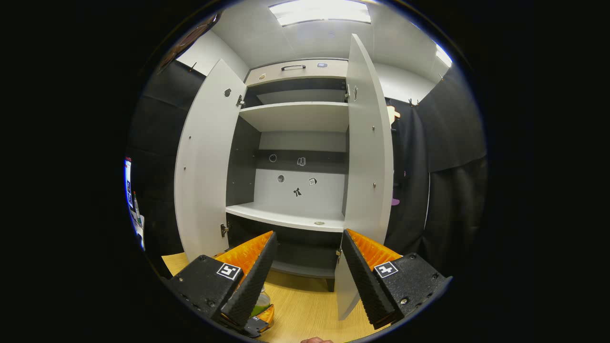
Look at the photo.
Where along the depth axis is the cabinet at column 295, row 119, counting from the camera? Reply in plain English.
Approximately 657 millimetres.

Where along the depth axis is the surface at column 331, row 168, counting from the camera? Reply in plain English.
Approximately 819 millimetres.

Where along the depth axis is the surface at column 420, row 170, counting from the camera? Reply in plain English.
Approximately 938 millimetres.

